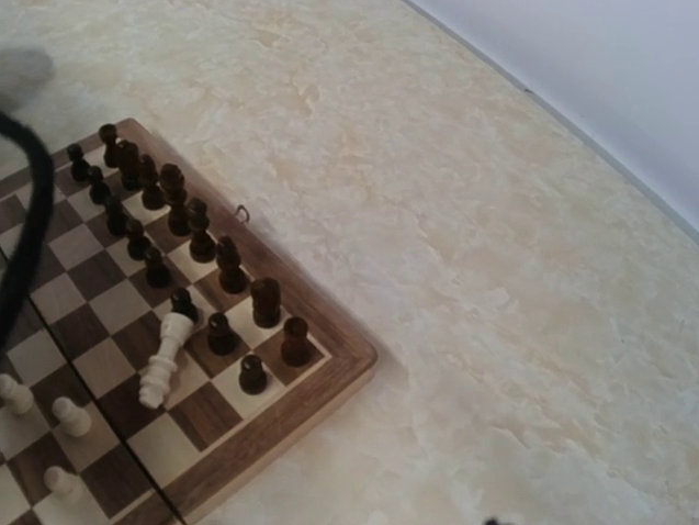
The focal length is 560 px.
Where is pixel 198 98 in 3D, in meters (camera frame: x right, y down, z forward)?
(-0.140, -0.152, 0.497)

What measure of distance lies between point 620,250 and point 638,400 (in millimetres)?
133

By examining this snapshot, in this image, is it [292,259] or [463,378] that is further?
[292,259]

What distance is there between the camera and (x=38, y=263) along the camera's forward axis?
34.1 cm

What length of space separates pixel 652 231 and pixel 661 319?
3.66 inches

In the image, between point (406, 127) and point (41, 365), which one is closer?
point (41, 365)

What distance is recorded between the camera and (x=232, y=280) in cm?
33.5

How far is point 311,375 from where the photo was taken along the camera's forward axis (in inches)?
12.37

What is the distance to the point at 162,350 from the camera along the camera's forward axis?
300 millimetres

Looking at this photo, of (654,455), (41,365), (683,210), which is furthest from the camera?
(683,210)

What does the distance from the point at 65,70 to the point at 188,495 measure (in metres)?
0.449

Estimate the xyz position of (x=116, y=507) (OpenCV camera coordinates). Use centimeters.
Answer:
(-11.7, 12.4, 25.7)

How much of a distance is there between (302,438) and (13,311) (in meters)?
0.196

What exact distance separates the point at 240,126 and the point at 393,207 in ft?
0.510

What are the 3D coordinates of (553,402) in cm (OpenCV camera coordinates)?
(13.2, 9.0, 34.4)

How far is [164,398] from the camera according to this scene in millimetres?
295

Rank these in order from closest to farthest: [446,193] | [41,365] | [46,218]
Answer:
[41,365], [46,218], [446,193]

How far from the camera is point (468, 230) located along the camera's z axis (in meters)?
0.427

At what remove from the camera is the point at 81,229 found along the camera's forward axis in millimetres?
362

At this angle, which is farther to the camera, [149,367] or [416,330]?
[416,330]

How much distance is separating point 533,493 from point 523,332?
0.112m

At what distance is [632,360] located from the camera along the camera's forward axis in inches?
14.48

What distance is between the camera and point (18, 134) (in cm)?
45.1
